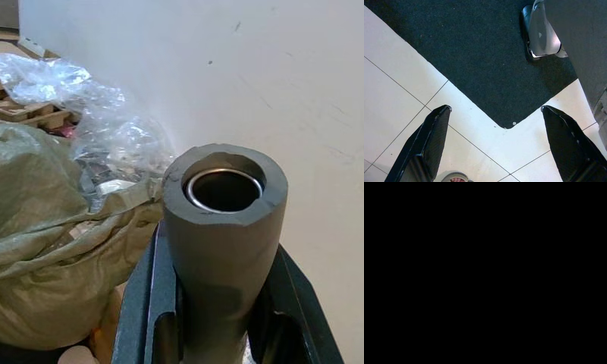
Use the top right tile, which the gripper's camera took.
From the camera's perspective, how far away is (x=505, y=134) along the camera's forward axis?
766mm

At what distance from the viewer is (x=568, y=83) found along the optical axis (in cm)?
62.5

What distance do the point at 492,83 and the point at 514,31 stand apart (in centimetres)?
22.2

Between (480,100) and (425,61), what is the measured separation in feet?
0.96

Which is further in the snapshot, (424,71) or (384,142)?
(384,142)

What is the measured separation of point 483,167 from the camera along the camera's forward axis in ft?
2.90

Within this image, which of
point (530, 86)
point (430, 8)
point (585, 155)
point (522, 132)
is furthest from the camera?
point (522, 132)

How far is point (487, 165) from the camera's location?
2.864 ft

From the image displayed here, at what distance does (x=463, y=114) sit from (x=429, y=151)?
671 mm

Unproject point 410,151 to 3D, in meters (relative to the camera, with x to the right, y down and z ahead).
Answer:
(-0.034, 0.028, 0.066)

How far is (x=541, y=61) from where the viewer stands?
59.4 centimetres

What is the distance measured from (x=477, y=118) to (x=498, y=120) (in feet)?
0.35

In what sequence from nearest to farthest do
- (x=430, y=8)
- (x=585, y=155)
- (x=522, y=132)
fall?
(x=585, y=155) → (x=430, y=8) → (x=522, y=132)

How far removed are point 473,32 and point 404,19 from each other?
0.871 feet

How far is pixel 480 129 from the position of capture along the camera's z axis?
2.505 feet

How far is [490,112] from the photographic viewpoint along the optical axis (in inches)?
28.04

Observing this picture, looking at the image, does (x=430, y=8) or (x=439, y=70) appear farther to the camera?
(x=439, y=70)

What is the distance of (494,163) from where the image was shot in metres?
0.87

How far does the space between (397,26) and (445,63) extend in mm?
229

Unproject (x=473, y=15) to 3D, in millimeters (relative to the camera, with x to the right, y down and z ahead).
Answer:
(-52, -265, 545)

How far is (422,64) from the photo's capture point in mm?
640

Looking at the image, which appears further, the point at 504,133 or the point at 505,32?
the point at 504,133

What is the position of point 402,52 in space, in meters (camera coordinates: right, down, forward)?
(-0.357, -0.152, 0.628)
